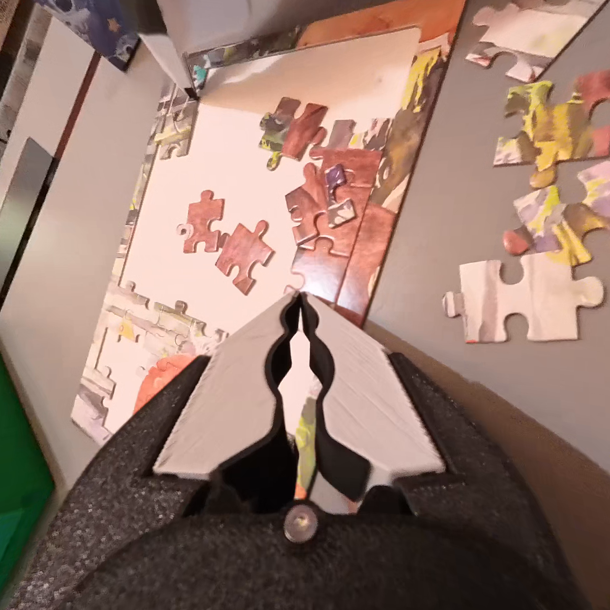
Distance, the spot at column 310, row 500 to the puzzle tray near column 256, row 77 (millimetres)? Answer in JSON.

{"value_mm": 246}

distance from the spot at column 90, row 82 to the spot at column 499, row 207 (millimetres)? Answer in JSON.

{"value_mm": 402}

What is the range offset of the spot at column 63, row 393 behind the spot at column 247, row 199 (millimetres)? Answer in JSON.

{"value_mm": 73}

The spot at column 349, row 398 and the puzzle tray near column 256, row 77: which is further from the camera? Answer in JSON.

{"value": "puzzle tray near column 256, row 77"}

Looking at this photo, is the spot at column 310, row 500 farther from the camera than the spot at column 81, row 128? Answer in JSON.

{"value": false}

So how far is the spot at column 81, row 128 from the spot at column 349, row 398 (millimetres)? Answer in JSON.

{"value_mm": 393}

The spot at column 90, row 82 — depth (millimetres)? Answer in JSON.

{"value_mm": 327}

